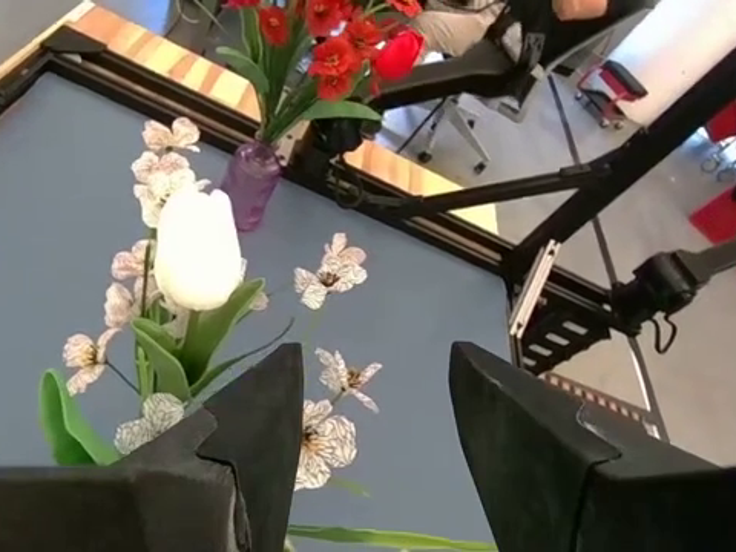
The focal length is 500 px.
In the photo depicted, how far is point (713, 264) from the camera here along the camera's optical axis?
768mm

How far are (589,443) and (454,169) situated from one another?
9.168 feet

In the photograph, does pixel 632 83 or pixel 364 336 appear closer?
pixel 364 336

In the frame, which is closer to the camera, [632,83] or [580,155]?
[580,155]

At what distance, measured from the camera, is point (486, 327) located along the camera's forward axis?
0.75 meters

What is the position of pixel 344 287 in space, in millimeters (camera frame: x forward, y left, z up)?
(216, 11, -5)

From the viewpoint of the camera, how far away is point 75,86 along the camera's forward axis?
2.041 feet

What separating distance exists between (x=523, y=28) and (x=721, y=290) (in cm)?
358.0

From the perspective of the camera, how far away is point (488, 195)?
0.72 meters

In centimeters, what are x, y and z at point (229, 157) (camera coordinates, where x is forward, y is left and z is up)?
(68.9, 19.7, 16.7)

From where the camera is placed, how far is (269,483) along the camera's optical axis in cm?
7.3

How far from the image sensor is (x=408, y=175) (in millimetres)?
858

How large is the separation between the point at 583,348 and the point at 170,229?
35.70 inches

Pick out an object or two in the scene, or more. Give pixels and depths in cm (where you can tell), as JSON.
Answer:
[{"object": "green stem", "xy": [371, 538]}, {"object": "white tulip", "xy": [200, 244], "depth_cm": 17.9}]

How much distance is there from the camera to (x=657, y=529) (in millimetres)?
50

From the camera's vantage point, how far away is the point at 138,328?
0.635 ft

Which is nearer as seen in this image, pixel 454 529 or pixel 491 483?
pixel 491 483

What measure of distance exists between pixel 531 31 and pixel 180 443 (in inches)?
27.84
